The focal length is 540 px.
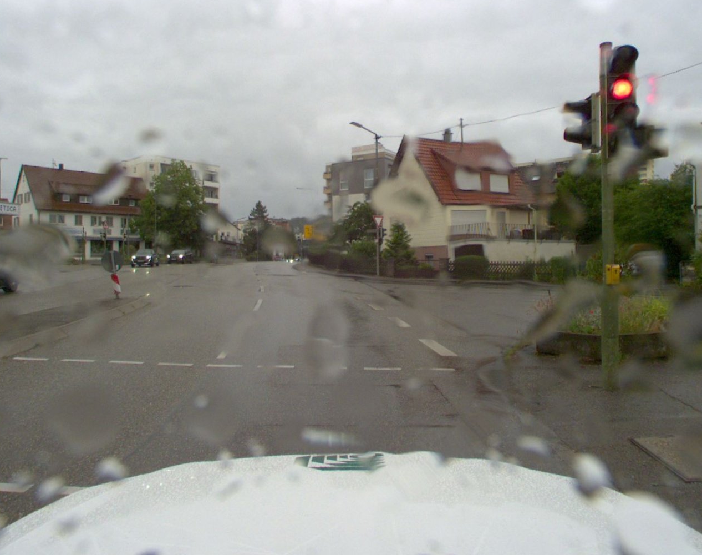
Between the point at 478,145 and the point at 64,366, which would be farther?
the point at 478,145

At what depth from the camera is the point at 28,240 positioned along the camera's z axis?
69.5m

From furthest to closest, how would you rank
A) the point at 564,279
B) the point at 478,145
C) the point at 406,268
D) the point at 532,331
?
the point at 478,145 → the point at 406,268 → the point at 532,331 → the point at 564,279

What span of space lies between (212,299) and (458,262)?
628 inches

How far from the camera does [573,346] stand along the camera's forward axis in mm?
7064

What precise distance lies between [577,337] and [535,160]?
2250 inches

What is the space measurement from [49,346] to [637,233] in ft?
97.4

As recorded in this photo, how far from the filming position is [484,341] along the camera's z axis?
927cm

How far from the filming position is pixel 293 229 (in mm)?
62151

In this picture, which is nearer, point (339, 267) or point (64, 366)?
point (64, 366)

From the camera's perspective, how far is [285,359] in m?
7.59

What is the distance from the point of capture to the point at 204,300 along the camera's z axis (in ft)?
51.1

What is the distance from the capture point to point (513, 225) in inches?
1400

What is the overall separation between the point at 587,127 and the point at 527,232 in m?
27.0

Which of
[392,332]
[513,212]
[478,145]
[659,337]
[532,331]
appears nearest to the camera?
[659,337]

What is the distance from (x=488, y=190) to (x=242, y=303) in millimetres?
23988

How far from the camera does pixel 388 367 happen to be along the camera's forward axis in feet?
23.7

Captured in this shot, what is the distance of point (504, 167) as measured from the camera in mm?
35355

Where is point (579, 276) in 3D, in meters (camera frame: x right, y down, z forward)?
(3.45, -0.04, 8.32)

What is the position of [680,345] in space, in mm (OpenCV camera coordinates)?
(4512, 906, 7639)

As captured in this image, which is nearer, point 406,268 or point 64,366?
point 64,366

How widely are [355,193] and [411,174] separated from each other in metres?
28.2

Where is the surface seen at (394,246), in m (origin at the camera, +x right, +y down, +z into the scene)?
(2.56, -1.86, 32.26)
